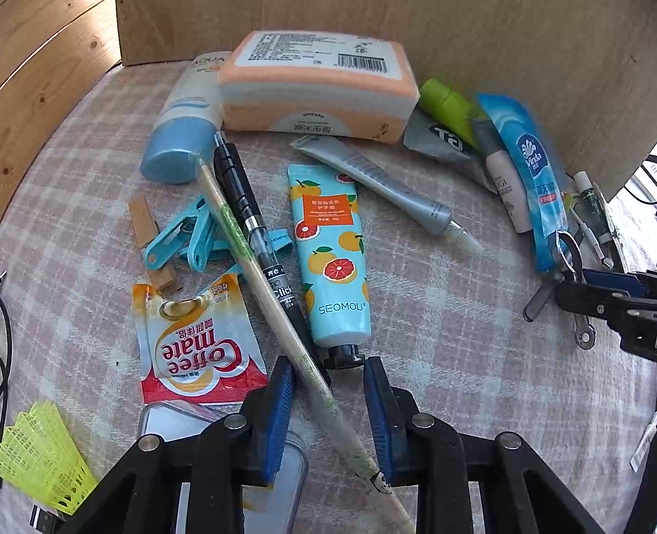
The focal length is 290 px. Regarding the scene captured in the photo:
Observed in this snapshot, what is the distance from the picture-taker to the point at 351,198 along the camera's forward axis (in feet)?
0.49

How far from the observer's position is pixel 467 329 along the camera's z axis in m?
0.14

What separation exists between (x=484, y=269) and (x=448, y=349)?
53mm

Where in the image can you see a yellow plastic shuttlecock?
(44, 456)

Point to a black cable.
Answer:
(8, 348)

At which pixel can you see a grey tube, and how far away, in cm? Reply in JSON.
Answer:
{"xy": [382, 185], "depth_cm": 15.2}

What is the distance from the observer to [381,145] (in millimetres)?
177

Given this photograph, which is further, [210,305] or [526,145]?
[526,145]

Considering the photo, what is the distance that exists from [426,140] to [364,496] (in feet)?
0.67

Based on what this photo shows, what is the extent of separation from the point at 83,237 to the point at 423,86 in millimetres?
251

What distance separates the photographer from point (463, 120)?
6.78 inches

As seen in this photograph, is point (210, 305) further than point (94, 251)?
No

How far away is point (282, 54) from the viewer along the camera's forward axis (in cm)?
13.5

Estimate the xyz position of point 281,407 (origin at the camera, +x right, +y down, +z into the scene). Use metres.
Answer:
(-0.015, 0.044, 0.084)

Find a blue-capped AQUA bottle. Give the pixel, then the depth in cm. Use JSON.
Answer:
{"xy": [182, 128], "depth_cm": 13.4}

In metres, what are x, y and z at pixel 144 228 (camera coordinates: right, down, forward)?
(-0.093, -0.021, 0.127)

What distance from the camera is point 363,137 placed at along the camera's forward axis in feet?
0.54

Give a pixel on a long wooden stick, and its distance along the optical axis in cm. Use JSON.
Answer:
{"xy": [258, 271], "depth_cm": 11.8}

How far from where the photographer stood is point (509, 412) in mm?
123

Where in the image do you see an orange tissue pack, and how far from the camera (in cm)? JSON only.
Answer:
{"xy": [315, 84], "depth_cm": 13.3}

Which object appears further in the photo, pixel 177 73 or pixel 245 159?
pixel 177 73

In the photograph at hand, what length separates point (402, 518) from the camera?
97 millimetres

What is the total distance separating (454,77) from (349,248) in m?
0.17
